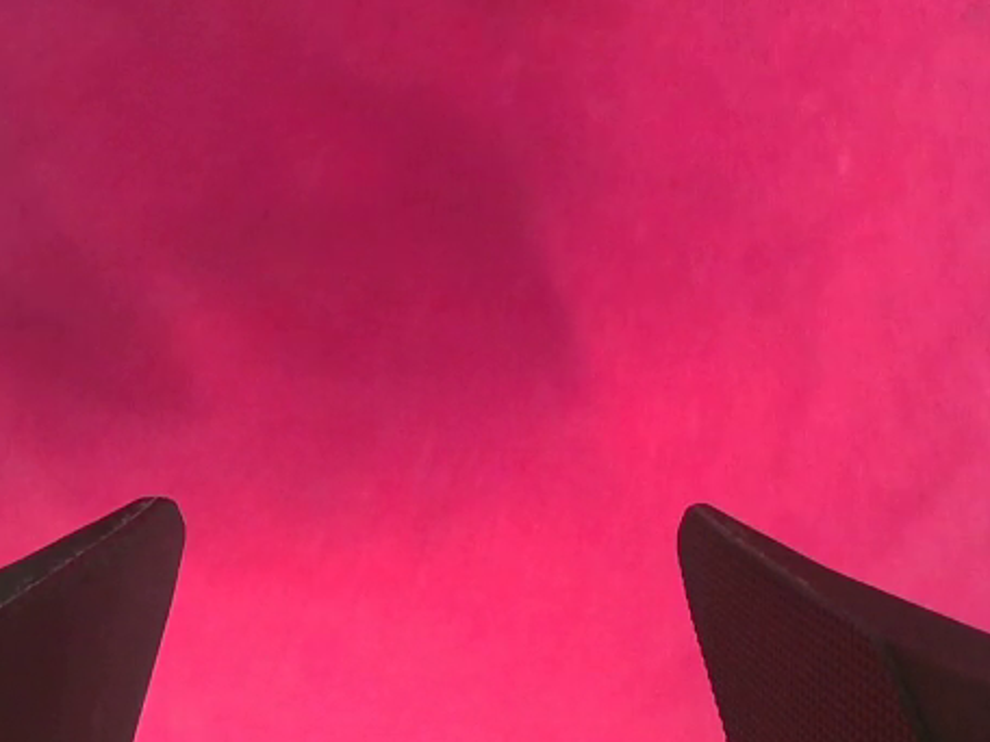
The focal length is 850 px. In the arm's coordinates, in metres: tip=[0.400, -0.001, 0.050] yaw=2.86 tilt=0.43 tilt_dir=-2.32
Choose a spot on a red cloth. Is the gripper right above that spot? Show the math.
Red cloth: at (439, 237)
Going straight down, the gripper lands at: (392, 433)
Error right in the picture ≈ 0.010 m
Error up in the picture ≈ 0.041 m
Picture right, in the arm's axes = (cos(yaw), sin(yaw)) = (cos(2.86), sin(2.86)) = (-0.961, 0.278)
Picture up, in the arm's axes = (-sin(yaw), cos(yaw)) = (-0.278, -0.961)
Move = error right × picture right + error up × picture up = 0.010 × (-0.961, 0.278) + 0.041 × (-0.278, -0.961) = (-0.021, -0.037) m
Goal = tip + move = (0.400, -0.001) + (-0.021, -0.037) = (0.379, -0.038) m
Length of the move = √((-0.021)² + (-0.037)²) = 0.043 m
Lined up (within 0.02 m)? 0.043 ≥ 0.02, so no
